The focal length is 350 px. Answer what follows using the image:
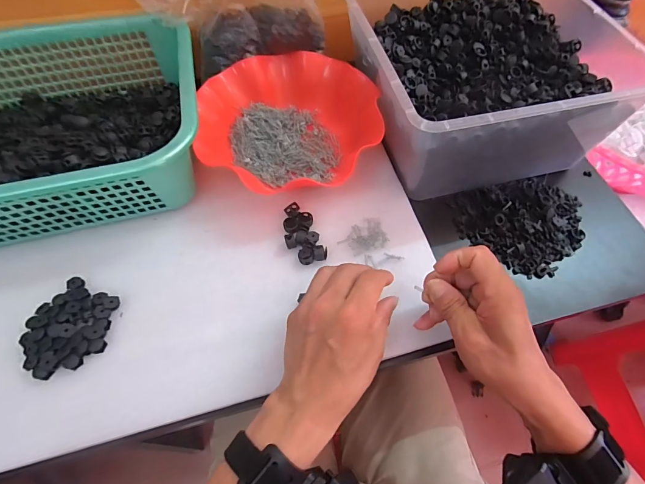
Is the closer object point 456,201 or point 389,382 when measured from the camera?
point 456,201

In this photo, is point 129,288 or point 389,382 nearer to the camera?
point 129,288

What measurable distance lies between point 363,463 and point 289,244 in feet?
0.993

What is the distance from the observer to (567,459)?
25.6cm

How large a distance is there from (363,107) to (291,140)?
103 mm

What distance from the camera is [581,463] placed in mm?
246

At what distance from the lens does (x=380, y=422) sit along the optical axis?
18.73 inches

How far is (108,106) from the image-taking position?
53.4cm

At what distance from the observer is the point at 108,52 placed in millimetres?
522

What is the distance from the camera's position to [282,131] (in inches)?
18.97

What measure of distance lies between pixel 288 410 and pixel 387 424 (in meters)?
0.257

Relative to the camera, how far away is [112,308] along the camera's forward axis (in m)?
0.375

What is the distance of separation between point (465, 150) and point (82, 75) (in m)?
0.535

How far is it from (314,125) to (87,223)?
0.966ft

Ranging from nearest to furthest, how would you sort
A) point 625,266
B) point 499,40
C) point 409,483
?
point 625,266, point 409,483, point 499,40

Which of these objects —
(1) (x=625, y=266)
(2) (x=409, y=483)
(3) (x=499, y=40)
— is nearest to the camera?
(1) (x=625, y=266)

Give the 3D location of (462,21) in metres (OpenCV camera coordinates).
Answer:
(0.192, -0.299, 0.462)

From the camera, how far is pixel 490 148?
36.5 centimetres

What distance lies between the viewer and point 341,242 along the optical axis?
401 mm

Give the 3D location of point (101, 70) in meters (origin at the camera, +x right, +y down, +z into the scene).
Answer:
(-0.307, -0.241, 0.538)

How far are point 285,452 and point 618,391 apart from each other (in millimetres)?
947

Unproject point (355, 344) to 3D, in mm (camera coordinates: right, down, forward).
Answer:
(26, 77, 263)

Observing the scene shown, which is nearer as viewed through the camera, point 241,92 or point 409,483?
point 409,483
